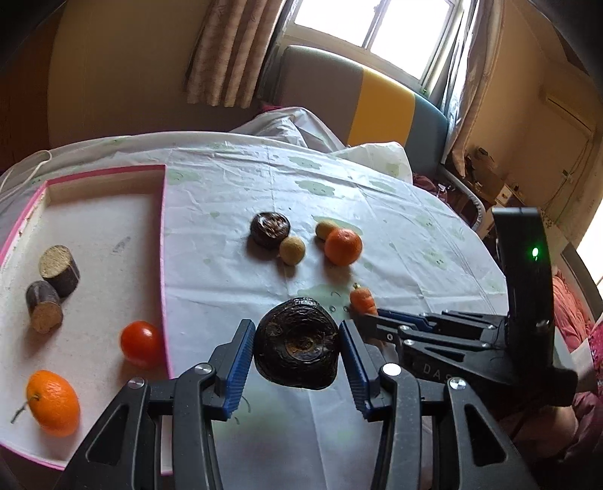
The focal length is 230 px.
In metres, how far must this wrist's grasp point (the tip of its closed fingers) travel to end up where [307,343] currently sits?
0.022

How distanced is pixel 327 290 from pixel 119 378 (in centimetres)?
18.9

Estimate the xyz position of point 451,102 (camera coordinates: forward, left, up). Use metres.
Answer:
(0.991, -1.024, 1.061)

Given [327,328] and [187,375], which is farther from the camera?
[327,328]

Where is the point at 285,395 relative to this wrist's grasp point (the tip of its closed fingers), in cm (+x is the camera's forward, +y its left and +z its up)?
(0.5, 0.7, -5.3)

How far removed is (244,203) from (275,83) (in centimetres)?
95.9

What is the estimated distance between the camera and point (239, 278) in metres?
0.195

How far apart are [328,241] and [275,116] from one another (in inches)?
25.37

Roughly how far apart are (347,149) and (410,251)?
472 millimetres

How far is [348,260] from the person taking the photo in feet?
0.765

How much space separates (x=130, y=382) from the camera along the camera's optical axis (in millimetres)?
61

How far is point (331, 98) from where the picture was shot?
869mm

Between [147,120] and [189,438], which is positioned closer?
[189,438]

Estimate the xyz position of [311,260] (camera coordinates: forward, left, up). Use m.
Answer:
(0.239, -0.015, 0.002)

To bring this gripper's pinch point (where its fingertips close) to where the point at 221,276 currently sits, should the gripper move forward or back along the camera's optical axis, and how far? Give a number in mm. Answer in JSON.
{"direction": "forward", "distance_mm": 60}

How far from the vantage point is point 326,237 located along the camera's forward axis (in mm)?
258

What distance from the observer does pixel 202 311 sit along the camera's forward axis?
16.2 cm

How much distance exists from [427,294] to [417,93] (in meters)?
1.549

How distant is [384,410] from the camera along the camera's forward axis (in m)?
0.062

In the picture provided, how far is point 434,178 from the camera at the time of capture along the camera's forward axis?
1.300 m

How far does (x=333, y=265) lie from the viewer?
0.242 m

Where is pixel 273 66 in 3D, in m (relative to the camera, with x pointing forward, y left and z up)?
(0.813, 0.112, 0.947)

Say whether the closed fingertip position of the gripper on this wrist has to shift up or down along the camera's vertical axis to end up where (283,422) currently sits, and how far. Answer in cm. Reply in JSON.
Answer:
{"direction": "down", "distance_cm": 6.6}

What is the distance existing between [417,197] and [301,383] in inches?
21.47

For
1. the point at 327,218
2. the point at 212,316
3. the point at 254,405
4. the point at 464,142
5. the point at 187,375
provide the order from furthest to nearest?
the point at 464,142
the point at 327,218
the point at 212,316
the point at 254,405
the point at 187,375

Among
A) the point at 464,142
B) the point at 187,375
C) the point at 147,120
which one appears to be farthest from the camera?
the point at 464,142

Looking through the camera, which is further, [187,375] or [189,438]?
[187,375]
